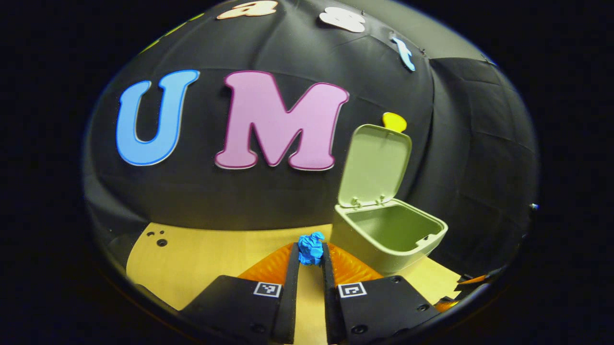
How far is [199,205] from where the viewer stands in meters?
0.418

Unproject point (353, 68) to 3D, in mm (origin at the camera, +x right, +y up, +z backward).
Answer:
(140, 377, -339)

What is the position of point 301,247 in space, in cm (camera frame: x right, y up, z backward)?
(-0.6, -7.4, -12.9)

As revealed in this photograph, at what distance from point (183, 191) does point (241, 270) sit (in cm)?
33.5

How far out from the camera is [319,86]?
352mm

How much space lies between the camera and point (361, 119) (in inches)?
16.05

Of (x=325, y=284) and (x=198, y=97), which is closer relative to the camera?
(x=325, y=284)

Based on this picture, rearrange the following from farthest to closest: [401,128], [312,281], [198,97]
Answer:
[401,128] > [312,281] > [198,97]

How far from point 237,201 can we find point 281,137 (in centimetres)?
26.8

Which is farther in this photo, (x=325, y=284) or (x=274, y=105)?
(x=274, y=105)

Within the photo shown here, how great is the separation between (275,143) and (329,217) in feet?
1.276

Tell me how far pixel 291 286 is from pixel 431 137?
0.685m

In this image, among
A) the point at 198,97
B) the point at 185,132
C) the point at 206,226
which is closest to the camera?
the point at 198,97

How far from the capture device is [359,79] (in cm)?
35.4

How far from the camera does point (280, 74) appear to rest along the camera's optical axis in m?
0.312

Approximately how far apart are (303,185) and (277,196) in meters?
0.092

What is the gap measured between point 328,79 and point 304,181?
0.362 m

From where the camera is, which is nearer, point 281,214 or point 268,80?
point 268,80

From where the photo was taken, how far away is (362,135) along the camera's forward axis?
23.8cm

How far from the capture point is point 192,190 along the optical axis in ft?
1.257

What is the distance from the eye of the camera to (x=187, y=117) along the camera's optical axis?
284mm

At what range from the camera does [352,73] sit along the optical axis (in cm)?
34.7

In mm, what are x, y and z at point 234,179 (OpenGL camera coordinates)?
(-214, -7, -413)
